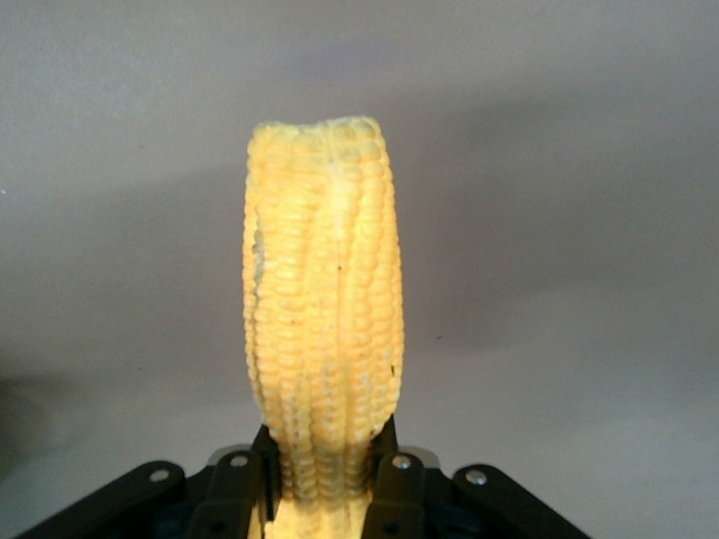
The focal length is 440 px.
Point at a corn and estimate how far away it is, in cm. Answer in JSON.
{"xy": [320, 246], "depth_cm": 11.4}
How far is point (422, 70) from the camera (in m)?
0.25
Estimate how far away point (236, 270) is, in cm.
28.7
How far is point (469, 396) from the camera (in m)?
0.34
